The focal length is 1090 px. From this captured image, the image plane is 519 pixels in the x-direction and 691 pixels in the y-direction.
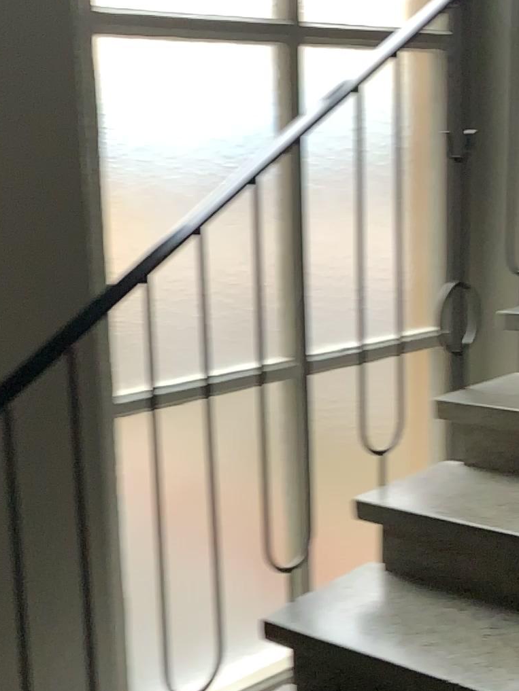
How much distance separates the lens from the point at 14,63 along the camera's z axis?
1.91 m

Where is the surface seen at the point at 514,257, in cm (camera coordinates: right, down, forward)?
(74, -26, 323)

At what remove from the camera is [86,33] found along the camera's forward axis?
204 centimetres

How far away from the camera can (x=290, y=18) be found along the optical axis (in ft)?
8.82

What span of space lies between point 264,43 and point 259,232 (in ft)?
1.48

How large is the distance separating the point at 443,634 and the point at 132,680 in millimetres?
782

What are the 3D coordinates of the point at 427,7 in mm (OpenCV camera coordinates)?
(449, -907, 2968)

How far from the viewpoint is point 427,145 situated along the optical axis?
11.0ft

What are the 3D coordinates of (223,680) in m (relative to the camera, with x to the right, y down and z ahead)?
(-0.09, 0.84, 2.72)

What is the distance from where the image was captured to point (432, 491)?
2.37 meters

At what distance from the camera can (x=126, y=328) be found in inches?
95.1

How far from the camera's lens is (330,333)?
3.08 m

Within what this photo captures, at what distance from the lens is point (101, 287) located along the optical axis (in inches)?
78.4

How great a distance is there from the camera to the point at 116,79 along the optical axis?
2.40 m

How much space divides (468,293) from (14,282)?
1771mm
